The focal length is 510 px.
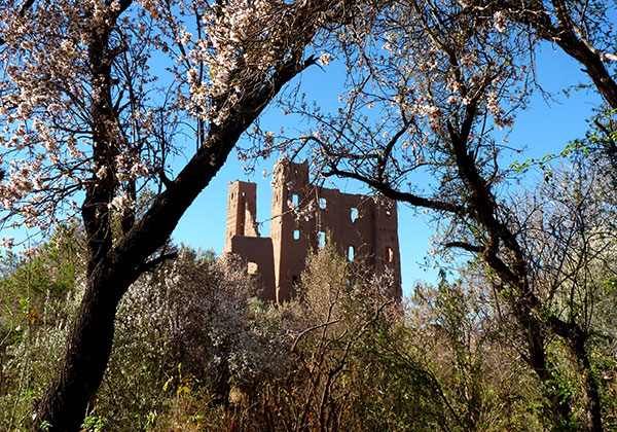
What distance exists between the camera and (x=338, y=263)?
13414 mm

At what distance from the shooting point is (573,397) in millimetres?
4715

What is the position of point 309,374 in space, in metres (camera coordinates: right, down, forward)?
(0.00, 1.17, 3.76)

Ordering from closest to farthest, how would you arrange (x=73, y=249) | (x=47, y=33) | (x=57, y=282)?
(x=47, y=33) < (x=73, y=249) < (x=57, y=282)

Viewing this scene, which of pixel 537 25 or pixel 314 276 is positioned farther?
pixel 314 276

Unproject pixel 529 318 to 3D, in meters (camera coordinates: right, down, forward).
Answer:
(1.95, 0.90, 4.51)

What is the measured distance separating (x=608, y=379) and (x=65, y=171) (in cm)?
612

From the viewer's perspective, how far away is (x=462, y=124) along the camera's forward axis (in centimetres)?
425

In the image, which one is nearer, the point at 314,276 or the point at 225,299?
the point at 225,299

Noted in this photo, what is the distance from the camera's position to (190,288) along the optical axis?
10414 millimetres

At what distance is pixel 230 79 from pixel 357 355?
2.77 metres

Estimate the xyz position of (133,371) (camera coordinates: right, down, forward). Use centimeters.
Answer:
(-249, 221, 725)

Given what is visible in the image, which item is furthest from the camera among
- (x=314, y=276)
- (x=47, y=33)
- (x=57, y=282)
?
(x=314, y=276)

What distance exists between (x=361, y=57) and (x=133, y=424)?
4.94 m

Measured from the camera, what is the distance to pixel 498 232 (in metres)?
4.48

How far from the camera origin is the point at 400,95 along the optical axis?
4.52 meters

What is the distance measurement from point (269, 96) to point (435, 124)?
1.77m

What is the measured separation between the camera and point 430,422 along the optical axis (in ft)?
14.6

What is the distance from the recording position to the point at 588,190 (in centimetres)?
498

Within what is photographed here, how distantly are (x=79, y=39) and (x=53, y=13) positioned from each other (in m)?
0.49

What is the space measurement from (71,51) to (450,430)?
5539 mm

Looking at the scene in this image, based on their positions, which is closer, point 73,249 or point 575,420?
point 575,420

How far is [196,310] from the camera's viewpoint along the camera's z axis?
407 inches
